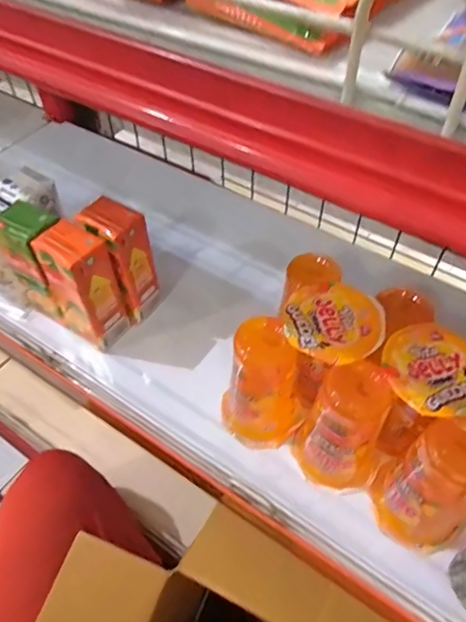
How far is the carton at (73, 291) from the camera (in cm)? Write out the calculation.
Edge pixels: (59, 219), (106, 346)
True span: about 12.2 cm
Span in the image = sqrt((106 - 59)^2 + (346 - 219)^2) = 135 px
Focal length: about 470 px
Distance from the camera = focal length * true span / span in the image = 470 * 12.2 / 135 = 42.5 cm
